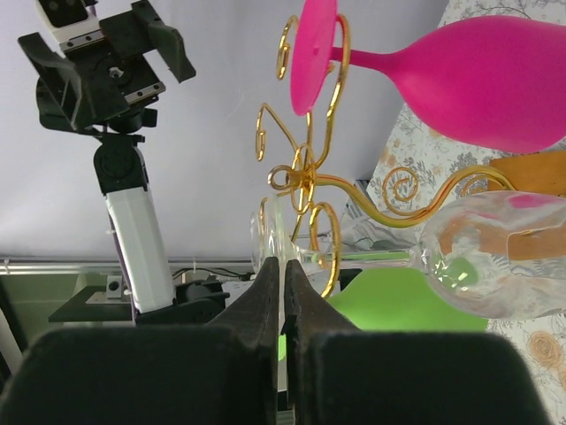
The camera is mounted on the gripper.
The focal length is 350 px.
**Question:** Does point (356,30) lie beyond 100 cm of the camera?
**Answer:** no

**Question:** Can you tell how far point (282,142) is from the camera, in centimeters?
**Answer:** 75.5 cm

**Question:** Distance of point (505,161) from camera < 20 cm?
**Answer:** no

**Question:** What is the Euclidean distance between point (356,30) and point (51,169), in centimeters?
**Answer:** 65.4 cm

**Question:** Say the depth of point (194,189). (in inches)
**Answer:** 31.2 in

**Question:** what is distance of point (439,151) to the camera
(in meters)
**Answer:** 0.586 m

